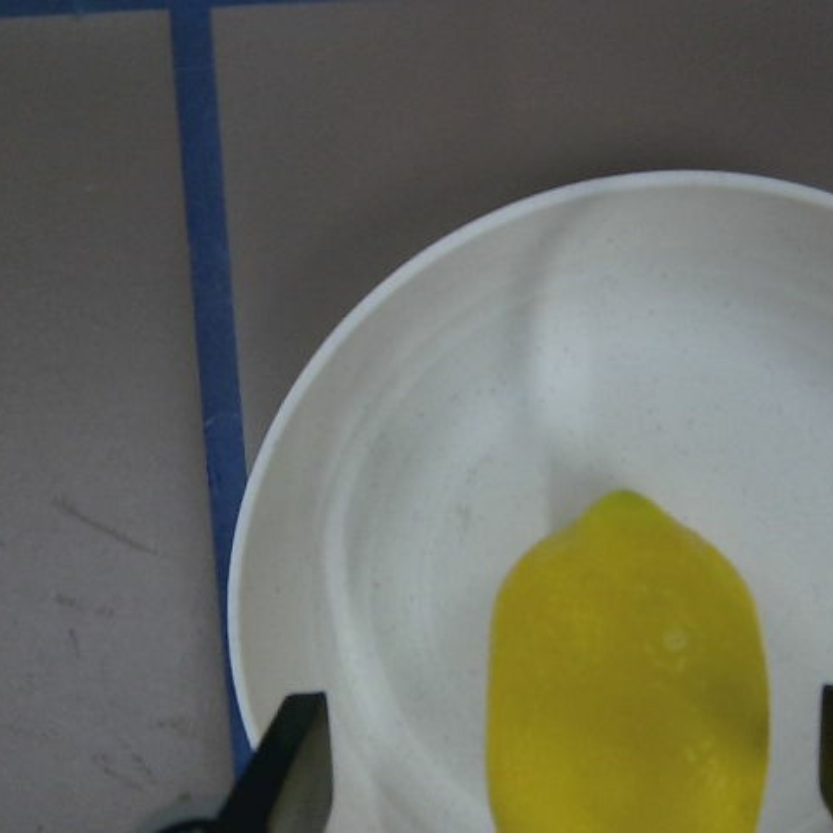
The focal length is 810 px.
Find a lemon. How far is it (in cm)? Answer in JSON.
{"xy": [629, 681], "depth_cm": 14.4}
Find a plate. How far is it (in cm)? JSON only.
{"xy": [747, 351], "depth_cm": 19.2}
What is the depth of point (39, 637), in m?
0.215
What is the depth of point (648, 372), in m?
0.194
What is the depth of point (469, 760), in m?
0.208
